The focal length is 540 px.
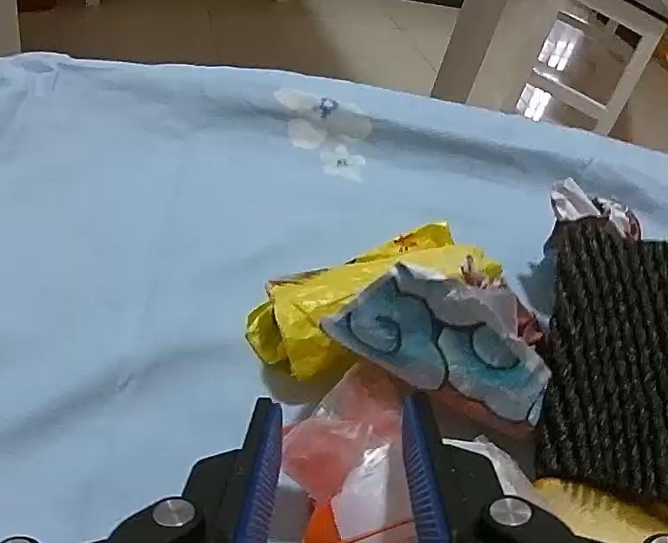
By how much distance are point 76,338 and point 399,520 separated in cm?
11.8

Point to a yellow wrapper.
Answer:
[323, 300]

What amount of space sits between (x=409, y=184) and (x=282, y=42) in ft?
4.11

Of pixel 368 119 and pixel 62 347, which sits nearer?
pixel 62 347

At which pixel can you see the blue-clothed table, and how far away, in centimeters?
[35, 293], 17.0 centimeters

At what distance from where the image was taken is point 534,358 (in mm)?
150

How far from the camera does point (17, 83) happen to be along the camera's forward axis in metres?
0.23

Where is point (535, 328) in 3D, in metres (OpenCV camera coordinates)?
(0.066, 0.019, 0.167)

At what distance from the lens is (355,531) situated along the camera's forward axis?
114 millimetres

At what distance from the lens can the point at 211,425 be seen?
6.18 inches

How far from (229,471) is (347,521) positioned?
0.04 m

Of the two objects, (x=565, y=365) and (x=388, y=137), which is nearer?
(x=565, y=365)

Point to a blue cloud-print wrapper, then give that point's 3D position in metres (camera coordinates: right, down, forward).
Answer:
(444, 340), at (0.030, 0.019, 0.142)

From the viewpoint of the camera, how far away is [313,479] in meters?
0.13

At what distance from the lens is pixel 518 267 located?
0.23 metres

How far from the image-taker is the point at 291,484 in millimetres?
150

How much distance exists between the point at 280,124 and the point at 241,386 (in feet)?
0.45

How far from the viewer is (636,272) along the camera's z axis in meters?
0.17

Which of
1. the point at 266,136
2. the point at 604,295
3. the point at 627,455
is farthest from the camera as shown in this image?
the point at 266,136

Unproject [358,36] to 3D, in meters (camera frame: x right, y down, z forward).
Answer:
(0.072, -0.693, 1.468)
